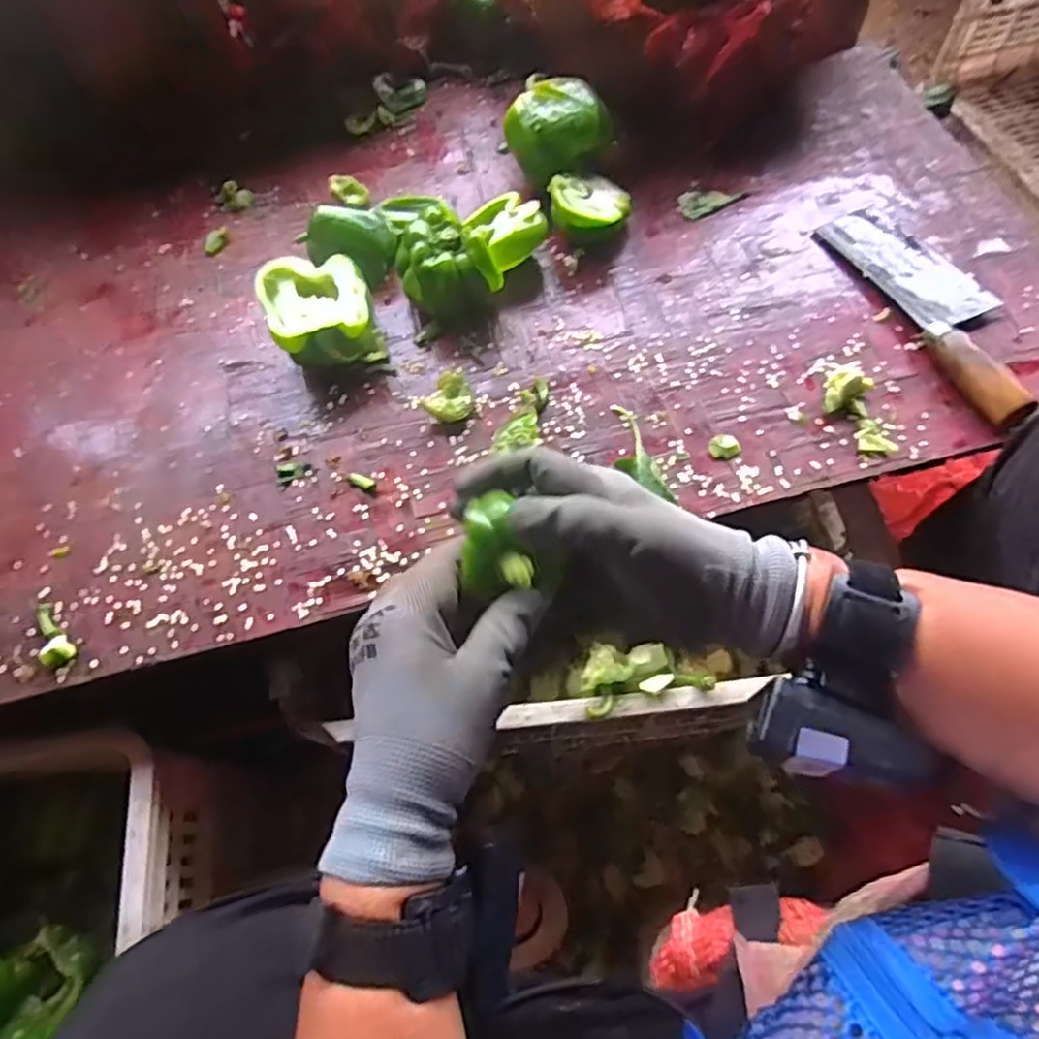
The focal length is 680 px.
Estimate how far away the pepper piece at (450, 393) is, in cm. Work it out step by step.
Opposite edges: (465, 374), (427, 414)
True size ≈ 4.4 cm
Size in pixels = √((465 - 427)² + (414 - 374)²) = 55 px
Distance = focal length × true size / size in pixels = 680 × 4.4 / 55 = 54.4 cm
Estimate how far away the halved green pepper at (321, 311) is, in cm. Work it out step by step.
Opposite edges: (258, 270), (387, 360)
True size ≈ 13.0 cm
Size in pixels = √((387 - 258)² + (360 - 270)²) = 157 px
Distance = focal length × true size / size in pixels = 680 × 13.0 / 157 = 56.3 cm
